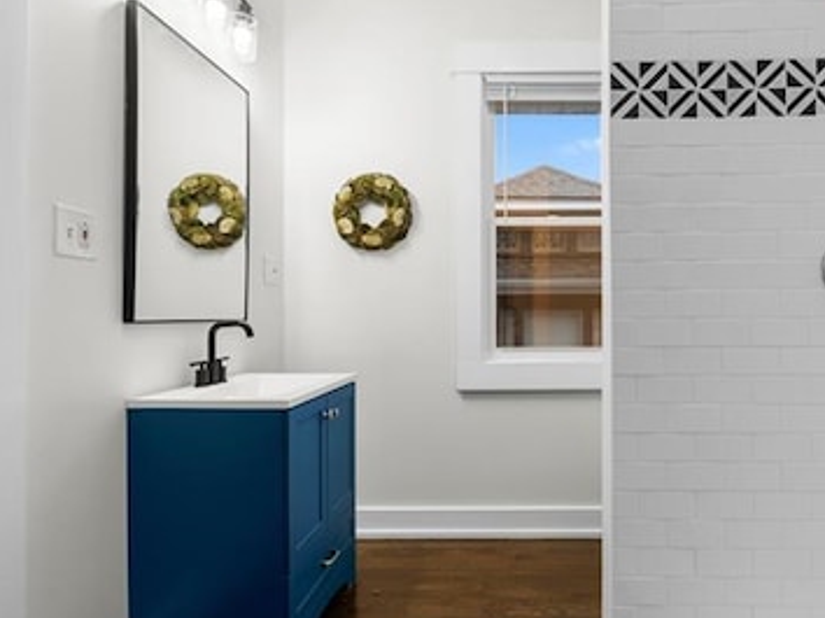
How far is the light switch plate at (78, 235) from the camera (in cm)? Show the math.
Edge pixels: (75, 207), (75, 258)
Actual size ≈ 12.0 cm
Apparent size = 258 - 207 = 51 px
Focal length ≈ 740 px
Depth = focal length × actual size / apparent size = 740 × 12.0 / 51 = 174.1 cm
